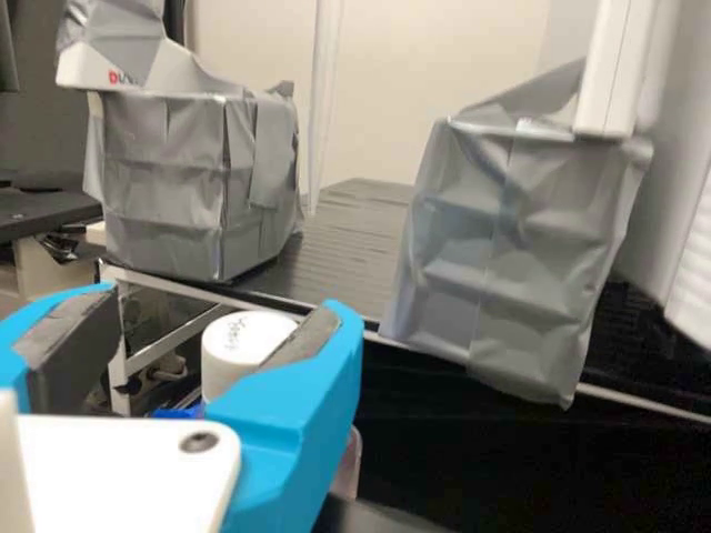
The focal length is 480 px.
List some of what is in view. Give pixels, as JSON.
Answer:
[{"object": "white bottle cap", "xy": [242, 339]}]

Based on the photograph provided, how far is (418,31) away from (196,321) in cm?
62.3

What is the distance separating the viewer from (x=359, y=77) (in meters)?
0.870

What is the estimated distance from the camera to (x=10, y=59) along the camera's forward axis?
0.372 meters

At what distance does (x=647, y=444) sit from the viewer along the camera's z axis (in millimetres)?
434

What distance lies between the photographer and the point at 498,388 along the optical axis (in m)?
0.243

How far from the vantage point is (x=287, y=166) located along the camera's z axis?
1.147 feet

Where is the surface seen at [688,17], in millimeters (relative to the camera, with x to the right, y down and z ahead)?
(150, -113, 220)

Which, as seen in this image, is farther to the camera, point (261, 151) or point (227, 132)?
point (261, 151)

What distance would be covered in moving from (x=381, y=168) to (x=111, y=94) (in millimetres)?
628

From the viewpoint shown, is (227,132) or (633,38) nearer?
(633,38)

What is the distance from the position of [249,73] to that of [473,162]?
84.8cm

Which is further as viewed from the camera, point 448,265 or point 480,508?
point 480,508

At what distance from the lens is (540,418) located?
0.445 meters

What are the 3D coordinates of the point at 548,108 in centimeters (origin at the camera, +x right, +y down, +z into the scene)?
(10.0, -8.3, 25.4)

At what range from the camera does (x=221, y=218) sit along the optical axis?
289 millimetres

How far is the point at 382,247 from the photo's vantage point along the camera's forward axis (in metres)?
0.422

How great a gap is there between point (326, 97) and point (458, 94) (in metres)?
0.646
